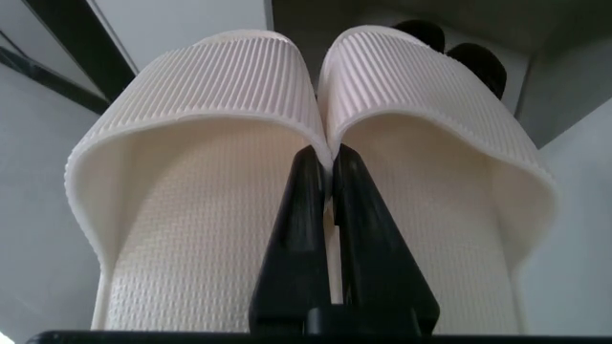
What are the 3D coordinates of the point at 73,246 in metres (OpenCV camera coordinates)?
(-0.583, 0.191, 0.778)

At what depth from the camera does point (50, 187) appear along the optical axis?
2.832ft

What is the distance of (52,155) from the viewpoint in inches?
36.08

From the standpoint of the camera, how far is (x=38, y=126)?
97.1 cm

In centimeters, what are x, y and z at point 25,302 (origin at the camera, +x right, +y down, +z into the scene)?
(-66.0, 31.2, 73.1)

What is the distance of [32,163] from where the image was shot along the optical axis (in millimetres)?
905

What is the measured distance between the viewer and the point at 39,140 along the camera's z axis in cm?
94.3

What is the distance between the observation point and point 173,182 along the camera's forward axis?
0.686ft

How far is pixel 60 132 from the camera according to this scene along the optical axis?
0.95 metres

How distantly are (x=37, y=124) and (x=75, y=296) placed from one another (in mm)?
588

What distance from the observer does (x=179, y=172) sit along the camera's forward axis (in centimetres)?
21.1

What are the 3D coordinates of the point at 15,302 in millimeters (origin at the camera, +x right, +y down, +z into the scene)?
(-683, 313, 732)

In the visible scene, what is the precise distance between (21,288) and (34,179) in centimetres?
30.4

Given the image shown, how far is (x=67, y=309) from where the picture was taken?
71.8 cm
